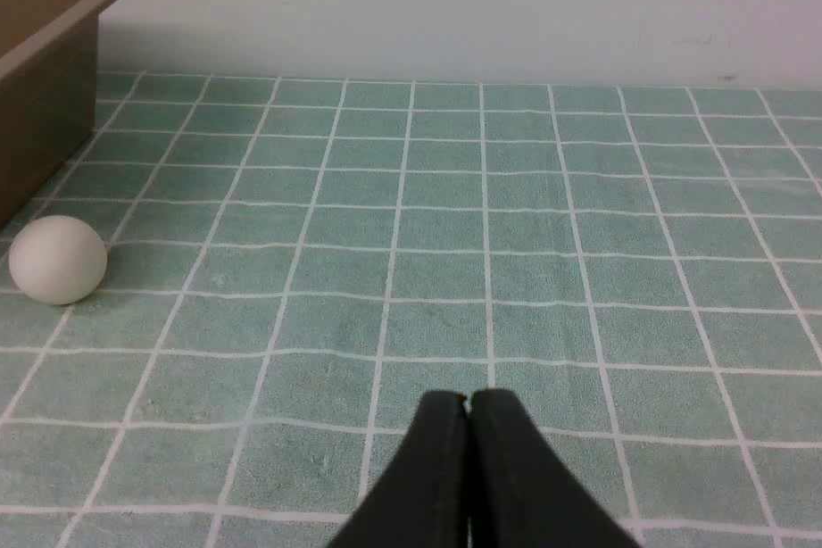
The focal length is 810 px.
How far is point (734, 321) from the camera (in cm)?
37.3
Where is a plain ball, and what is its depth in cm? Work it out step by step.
Pixel: (57, 254)
Edges: (58, 215), (58, 304)
Span in pixels = 304 - 215 = 89 px
Actual span ≈ 4.0 cm
Distance from the camera = focal length * actual span / span in pixels = 810 * 4.0 / 89 = 36.4 cm
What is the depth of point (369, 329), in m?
0.37
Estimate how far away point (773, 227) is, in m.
0.44
